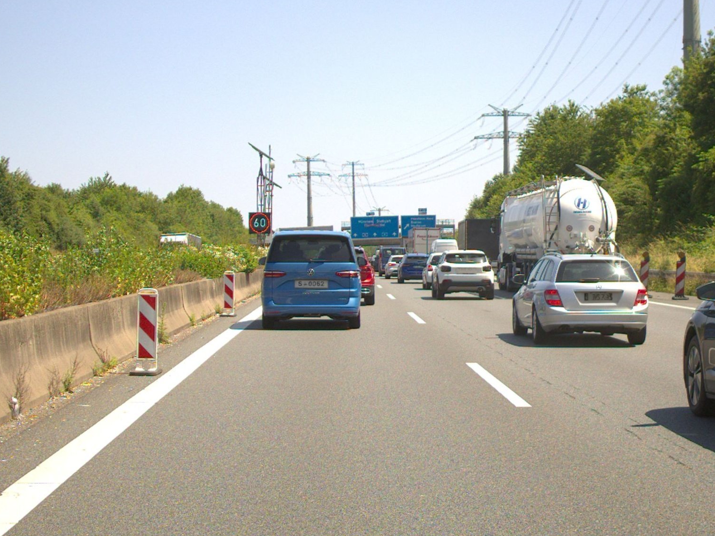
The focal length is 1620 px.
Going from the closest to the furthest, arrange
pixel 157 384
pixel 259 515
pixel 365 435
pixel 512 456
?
1. pixel 259 515
2. pixel 512 456
3. pixel 365 435
4. pixel 157 384

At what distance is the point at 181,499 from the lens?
9.82 meters

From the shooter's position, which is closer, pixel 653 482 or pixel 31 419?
pixel 653 482

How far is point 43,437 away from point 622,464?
4.66m

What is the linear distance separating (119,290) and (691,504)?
1333cm

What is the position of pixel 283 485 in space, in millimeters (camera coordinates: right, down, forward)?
(-473, 1374, 10301)

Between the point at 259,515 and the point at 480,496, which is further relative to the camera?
the point at 480,496

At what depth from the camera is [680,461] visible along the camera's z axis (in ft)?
37.8

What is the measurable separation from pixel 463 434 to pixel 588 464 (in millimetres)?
2203

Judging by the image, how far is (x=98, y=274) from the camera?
2362cm

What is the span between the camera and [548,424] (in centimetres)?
1386

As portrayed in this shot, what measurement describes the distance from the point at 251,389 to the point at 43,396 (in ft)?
9.93

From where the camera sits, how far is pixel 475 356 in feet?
74.4

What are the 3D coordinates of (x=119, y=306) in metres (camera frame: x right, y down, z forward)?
(-3.11, 0.50, 21.28)

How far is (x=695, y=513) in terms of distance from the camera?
30.6 ft

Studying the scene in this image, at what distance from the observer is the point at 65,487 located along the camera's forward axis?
10302mm

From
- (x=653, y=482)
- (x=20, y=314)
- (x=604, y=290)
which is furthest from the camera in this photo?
(x=604, y=290)

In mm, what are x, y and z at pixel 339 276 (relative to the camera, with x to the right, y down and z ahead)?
(-326, 148, 30163)

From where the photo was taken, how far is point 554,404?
15.7m

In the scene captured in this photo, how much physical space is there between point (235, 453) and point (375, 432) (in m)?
1.83

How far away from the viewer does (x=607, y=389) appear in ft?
57.0

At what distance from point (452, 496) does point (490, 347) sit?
15278mm

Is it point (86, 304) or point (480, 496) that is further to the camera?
point (86, 304)
